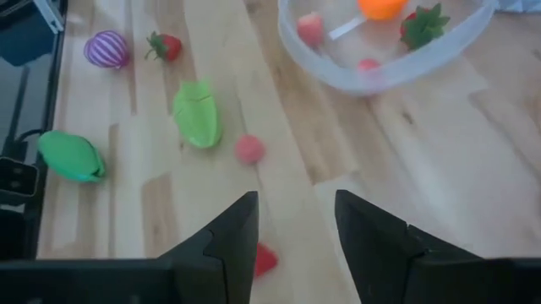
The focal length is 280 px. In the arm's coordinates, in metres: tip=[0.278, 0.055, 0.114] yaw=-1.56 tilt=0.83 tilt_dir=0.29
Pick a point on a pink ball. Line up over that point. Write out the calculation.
Pink ball: at (248, 148)
Where the gripper would land: (329, 240)
Gap right in the image ≈ -0.067 m
Gap up in the image ≈ 0.085 m
Image right, in the arm's axes = (cos(yaw), sin(yaw)) = (cos(-1.56), sin(-1.56)) = (0.011, -1.000)
Image up, in the arm's axes = (-sin(yaw), cos(yaw)) = (1.000, 0.011)
Move = gap right × image right + gap up × image up = -0.067 × (0.011, -1.000) + 0.085 × (1.000, 0.011) = (0.084, 0.068) m
New position = tip + move = (0.278, 0.055) + (0.084, 0.068) = (0.362, 0.123) m
Length of the move = √(0.084² + 0.068²) = 0.108 m
Lined up before moving (within 0.02 m)? 0.108 ≥ 0.02, so no
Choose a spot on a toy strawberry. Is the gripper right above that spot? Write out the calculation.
Toy strawberry: at (421, 28)
Where the gripper would land: (329, 240)
Gap right in the image ≈ 0.099 m
Gap up in the image ≈ 0.175 m
Image right, in the arm's axes = (cos(yaw), sin(yaw)) = (cos(-1.56), sin(-1.56)) = (0.011, -1.000)
Image up, in the arm's axes = (-sin(yaw), cos(yaw)) = (1.000, 0.011)
Move = gap right × image right + gap up × image up = 0.099 × (0.011, -1.000) + 0.175 × (1.000, 0.011) = (0.176, -0.097) m
New position = tip + move = (0.278, 0.055) + (0.176, -0.097) = (0.454, -0.042) m
Length of the move = √(0.176² + (-0.097)²) = 0.201 m
Lined up (within 0.02 m)? 0.201 ≥ 0.02, so no
